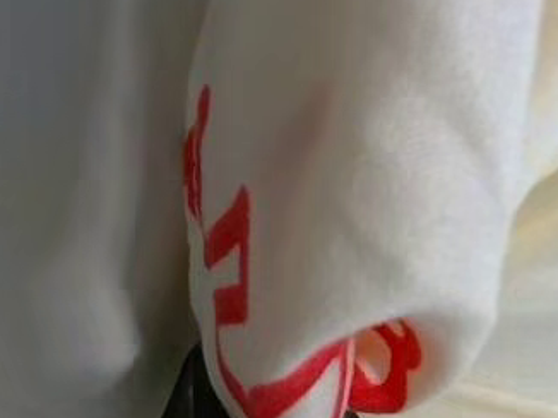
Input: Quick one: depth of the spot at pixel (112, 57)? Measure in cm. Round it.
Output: 8 cm
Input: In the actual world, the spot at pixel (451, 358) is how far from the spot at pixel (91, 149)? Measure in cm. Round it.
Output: 5 cm
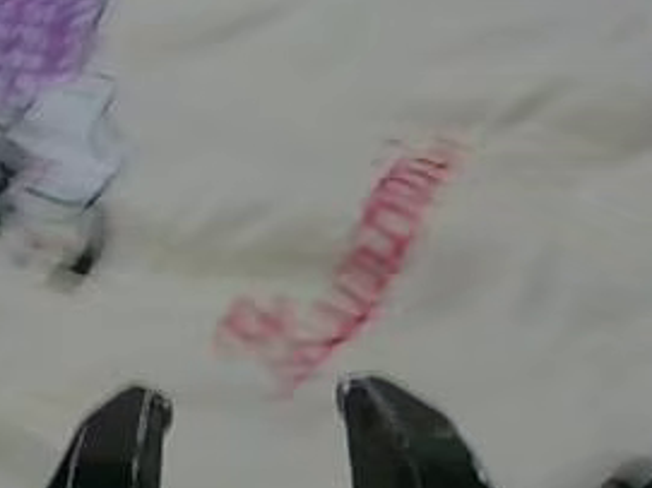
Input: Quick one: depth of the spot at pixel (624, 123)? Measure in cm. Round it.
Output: 41 cm
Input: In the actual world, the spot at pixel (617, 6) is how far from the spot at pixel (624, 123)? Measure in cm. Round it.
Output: 7 cm
